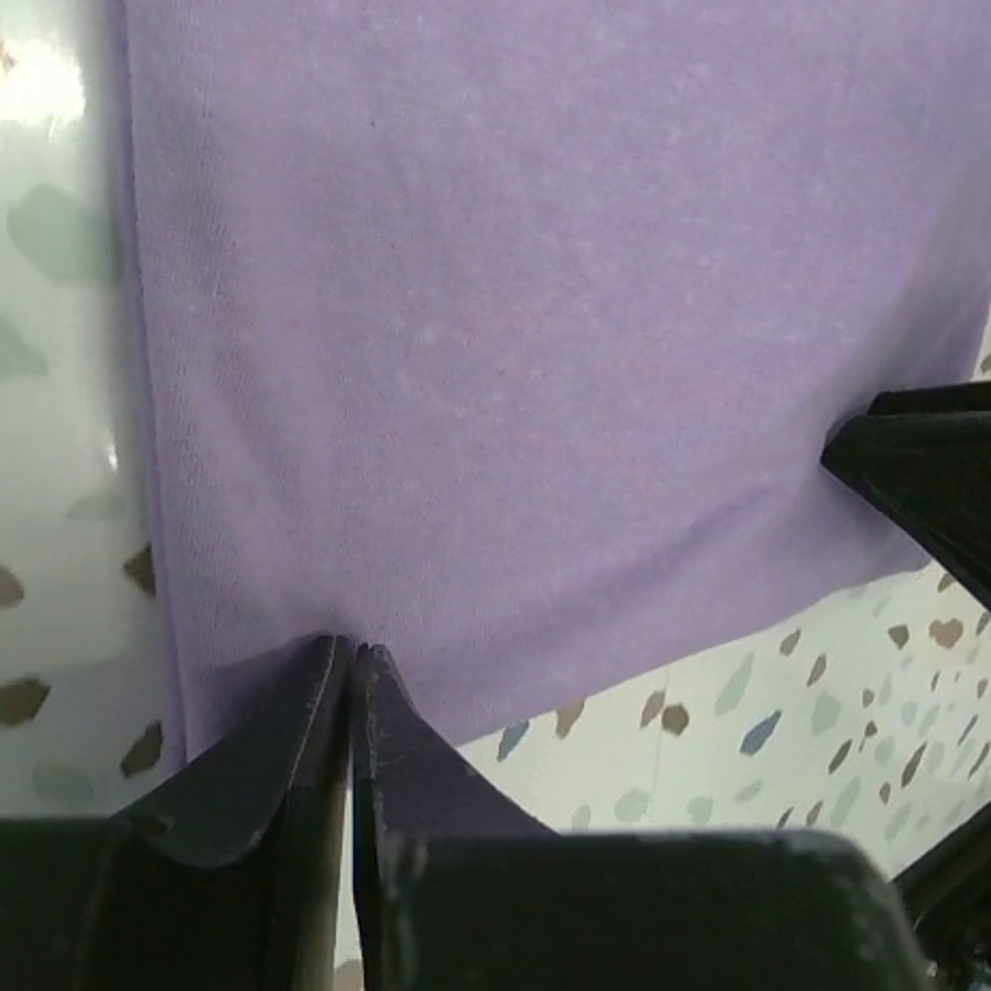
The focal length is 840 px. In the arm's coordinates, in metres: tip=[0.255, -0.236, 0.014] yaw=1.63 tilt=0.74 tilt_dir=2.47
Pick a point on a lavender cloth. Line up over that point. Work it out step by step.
Lavender cloth: pixel (523, 287)
Going straight down, the gripper lands at: (336, 646)
Error right in the image: about 0.039 m
Error up in the image: about 0.062 m
Image right, in the arm's axes = (cos(yaw), sin(yaw)) = (cos(1.63), sin(1.63)) = (-0.059, 0.998)
Image up, in the arm's axes = (-sin(yaw), cos(yaw)) = (-0.998, -0.059)
Move = error right * image right + error up * image up = 0.039 * (-0.059, 0.998) + 0.062 * (-0.998, -0.059) = (-0.064, 0.035) m
Target = tip + move = (0.255, -0.236) + (-0.064, 0.035) = (0.191, -0.201) m
Distance to move = sqrt((-0.064)^2 + 0.035^2) = 0.073 m
Lined up before moving (within 0.02 m)? 0.073 >= 0.02, so no
